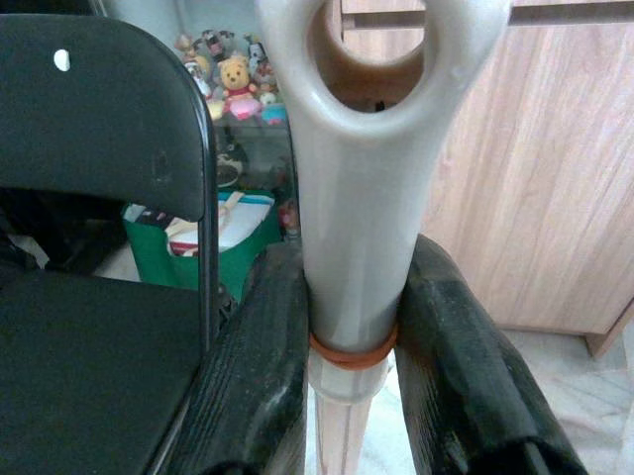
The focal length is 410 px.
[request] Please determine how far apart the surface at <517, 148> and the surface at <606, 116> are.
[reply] Looks like 115 mm.
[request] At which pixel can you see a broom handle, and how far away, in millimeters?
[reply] <363, 179>, 59 mm
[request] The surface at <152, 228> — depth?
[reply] Maybe 924 mm.
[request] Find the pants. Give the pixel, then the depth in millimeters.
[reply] I can't tell, because I don't see any pants.
